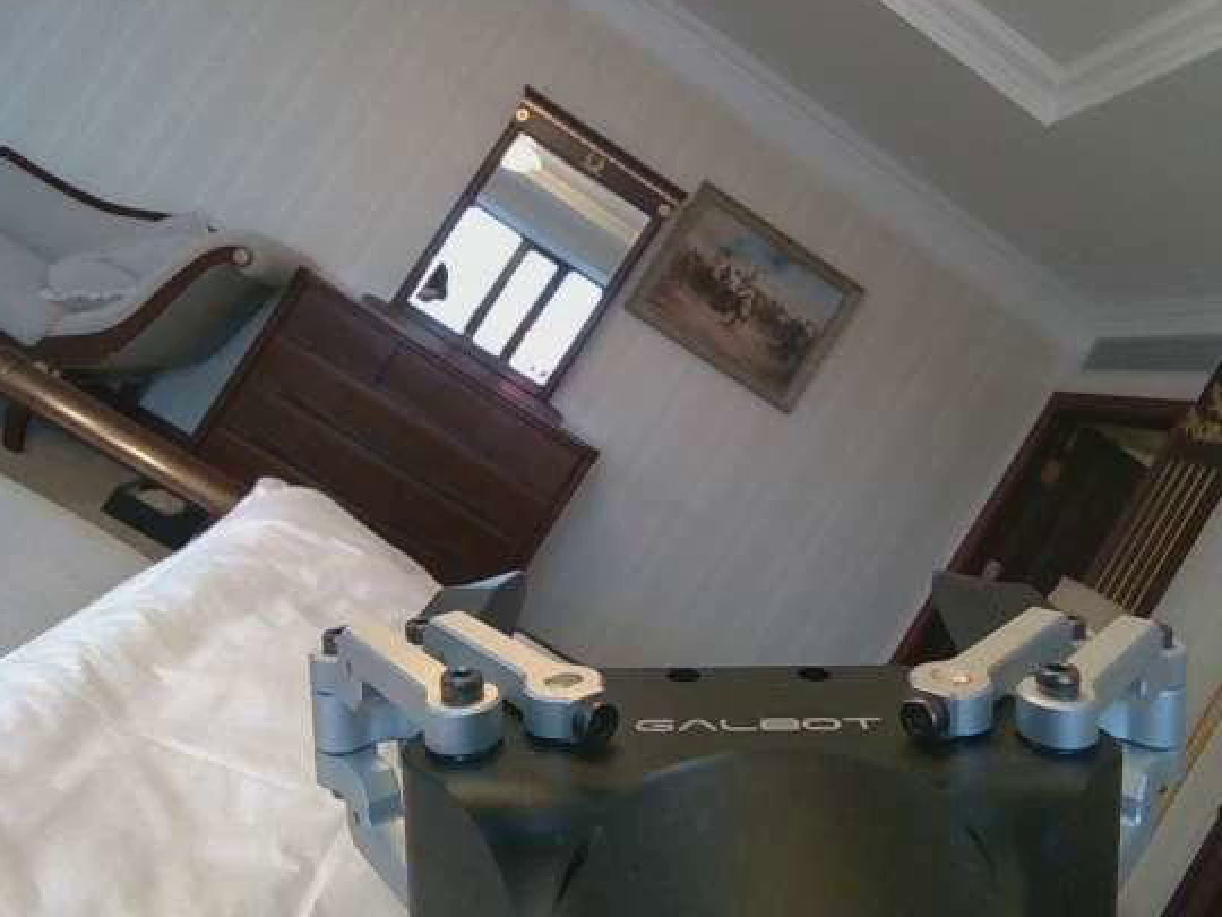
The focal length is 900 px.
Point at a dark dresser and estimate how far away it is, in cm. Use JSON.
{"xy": [388, 429], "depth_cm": 292.9}
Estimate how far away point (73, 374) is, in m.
2.730
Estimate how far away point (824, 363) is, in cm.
362.8
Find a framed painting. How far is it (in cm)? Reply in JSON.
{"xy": [745, 295], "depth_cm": 356.1}
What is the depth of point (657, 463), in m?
3.538
